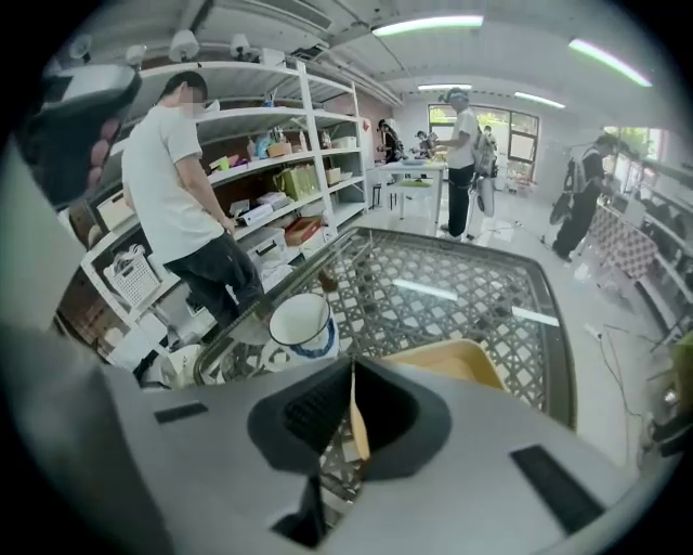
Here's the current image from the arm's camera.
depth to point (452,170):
1.2 meters
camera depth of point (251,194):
1.5 meters
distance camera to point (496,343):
0.2 meters
